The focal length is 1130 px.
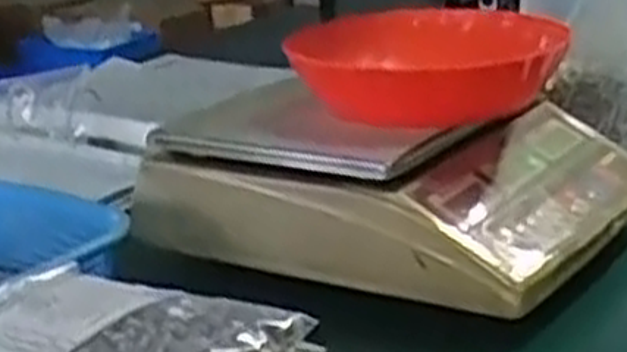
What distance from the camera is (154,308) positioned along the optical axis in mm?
541

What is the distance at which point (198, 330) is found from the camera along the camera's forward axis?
527 mm

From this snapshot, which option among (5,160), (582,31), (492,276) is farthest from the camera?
(5,160)

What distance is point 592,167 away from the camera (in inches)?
33.23

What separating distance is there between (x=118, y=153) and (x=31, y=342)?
1.901 ft

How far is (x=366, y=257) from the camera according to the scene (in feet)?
2.447

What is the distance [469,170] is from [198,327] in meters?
0.297

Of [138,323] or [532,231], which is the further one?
[532,231]

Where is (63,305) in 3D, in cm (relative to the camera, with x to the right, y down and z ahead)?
(-11.9, 6.2, 54.9)

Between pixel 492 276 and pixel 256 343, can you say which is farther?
pixel 492 276

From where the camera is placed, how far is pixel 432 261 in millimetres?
712

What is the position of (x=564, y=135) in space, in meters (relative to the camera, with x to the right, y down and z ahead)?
(0.197, -0.032, 0.875)

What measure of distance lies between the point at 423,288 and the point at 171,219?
209 mm

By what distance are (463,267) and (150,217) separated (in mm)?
257

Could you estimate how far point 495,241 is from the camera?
0.724 m

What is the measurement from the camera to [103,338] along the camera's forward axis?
513 millimetres

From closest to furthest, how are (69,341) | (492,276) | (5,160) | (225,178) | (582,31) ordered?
1. (69,341)
2. (492,276)
3. (225,178)
4. (582,31)
5. (5,160)

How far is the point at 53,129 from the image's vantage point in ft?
3.758

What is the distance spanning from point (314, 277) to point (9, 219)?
23.2cm

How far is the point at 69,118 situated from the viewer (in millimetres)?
1143

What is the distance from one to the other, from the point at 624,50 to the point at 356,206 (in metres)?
0.388

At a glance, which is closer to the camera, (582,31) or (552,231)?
(552,231)

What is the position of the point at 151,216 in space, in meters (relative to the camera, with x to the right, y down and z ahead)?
(-0.119, 0.030, 0.839)
